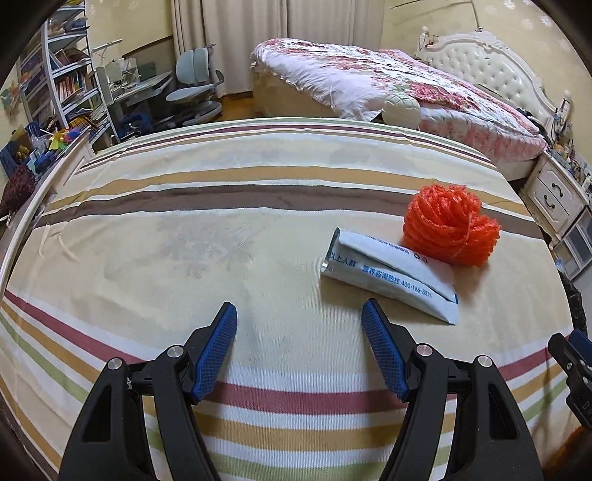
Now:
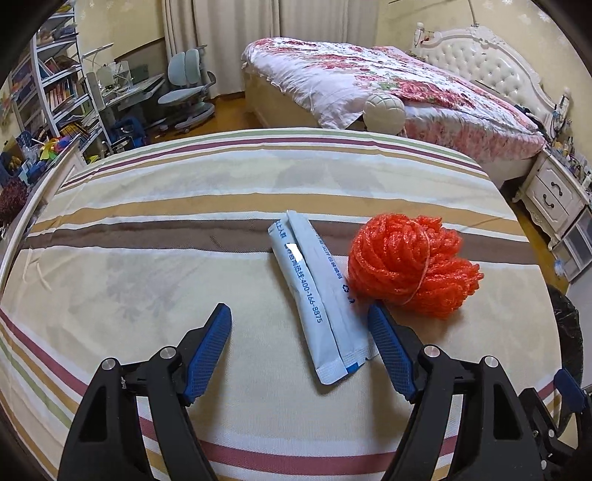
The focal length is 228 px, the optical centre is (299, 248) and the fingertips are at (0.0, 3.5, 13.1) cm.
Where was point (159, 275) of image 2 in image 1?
[227, 232]
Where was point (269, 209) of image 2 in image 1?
[330, 178]
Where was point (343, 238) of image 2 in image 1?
[397, 203]
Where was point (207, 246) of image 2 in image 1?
[279, 206]
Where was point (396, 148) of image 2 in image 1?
[421, 140]
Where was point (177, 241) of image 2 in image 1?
[246, 201]
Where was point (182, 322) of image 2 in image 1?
[265, 272]
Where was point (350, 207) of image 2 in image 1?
[397, 181]
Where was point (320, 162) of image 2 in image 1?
[363, 147]
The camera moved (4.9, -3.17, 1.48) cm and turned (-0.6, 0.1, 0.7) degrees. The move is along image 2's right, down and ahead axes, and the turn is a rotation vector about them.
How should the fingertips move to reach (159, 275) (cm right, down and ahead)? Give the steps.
Same point in image 1: (227, 232)
Lens distortion: too large to triangulate
Depth ≈ 13.8 cm
Right of the camera ≈ -9.9 cm
Down from the camera ≈ 1.9 cm
Offset = (right, down, depth) - fingertips = (-9.9, 1.9, 13.8) - (0.0, 3.5, 13.1) = (-9.9, -1.6, 0.7) cm
Between the fingers? no
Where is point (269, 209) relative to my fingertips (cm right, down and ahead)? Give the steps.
Same point in image 1: (330, 178)
Lens distortion: small
With the camera's turn undone = (330, 178) rotated by (0.6, -0.1, -0.7) degrees = (329, 175)
Shift in x = 329 - 269 = 60 px
Pixels from centre = 329 - 299 = 30 px
Depth = (focal length · move right - pixels from centre · move ahead) / shift = (228 · 4.9 - 30 · 1.48) / 60 = (1117.2 - 44.4) / 60 = 1072.8 / 60 = 17.9 cm
Right of the camera = (x - centre x) · depth / focal length = (269 - 299) · 17.9 / 228 = -2.4 cm
Down from the camera = (y - centre y) · depth / focal length = (209 - 248) · 17.9 / 228 = -3.1 cm
Offset = (right, down, depth) - fingertips = (-2.4, -3.1, 17.9) - (0.0, 3.5, 13.1) = (-2.4, -6.6, 4.8) cm
Between the fingers? no
